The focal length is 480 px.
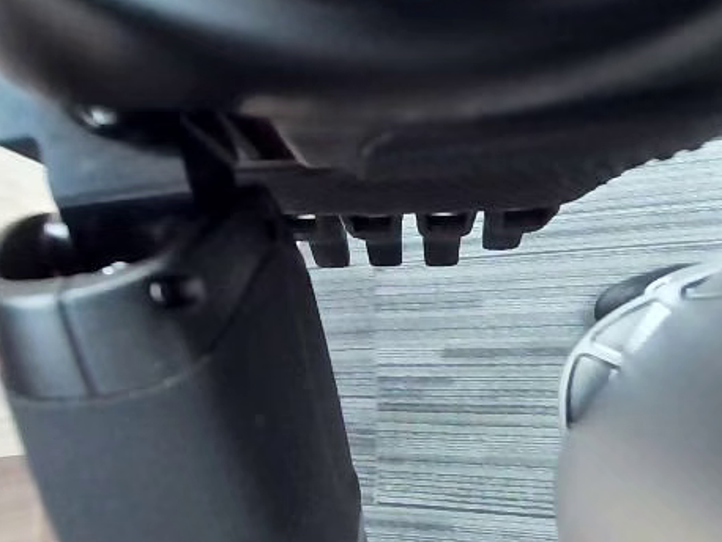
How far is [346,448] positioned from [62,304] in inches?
1.97

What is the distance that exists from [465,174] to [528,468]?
57.0 cm

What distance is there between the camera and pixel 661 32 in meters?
0.044

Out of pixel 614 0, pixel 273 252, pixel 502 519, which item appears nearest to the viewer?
pixel 614 0

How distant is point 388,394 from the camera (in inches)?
24.13

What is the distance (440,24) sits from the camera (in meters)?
0.044

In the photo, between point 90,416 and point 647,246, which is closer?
point 90,416

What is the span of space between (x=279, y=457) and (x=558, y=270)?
0.579 metres

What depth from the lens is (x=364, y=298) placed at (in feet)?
2.138

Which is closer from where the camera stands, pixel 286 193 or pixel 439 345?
pixel 286 193

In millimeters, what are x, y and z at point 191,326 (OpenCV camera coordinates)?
(-18, 6, 51)

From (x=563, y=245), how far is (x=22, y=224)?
1.970 feet

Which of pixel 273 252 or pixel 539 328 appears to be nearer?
pixel 273 252

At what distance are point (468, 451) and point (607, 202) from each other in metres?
0.352

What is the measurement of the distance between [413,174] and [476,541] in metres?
0.602

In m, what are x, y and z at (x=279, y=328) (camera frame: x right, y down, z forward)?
(-0.011, 0.008, 0.063)

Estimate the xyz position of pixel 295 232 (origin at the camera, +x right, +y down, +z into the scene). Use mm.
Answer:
(-14, -8, 102)

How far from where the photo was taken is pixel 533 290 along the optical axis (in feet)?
1.909

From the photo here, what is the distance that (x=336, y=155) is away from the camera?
60 mm

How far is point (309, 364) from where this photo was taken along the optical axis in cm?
6.9

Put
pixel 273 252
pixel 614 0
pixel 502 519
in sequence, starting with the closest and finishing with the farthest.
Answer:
pixel 614 0 < pixel 273 252 < pixel 502 519

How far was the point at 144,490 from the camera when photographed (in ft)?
0.167

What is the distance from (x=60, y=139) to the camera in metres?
0.055
